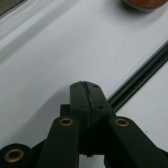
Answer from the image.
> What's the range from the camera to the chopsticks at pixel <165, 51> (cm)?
14.2 cm
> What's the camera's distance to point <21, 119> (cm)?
10.6 cm
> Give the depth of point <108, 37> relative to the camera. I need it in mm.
139 mm
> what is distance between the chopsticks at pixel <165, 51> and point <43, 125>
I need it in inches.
4.5 in
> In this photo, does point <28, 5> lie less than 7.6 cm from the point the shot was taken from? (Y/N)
N
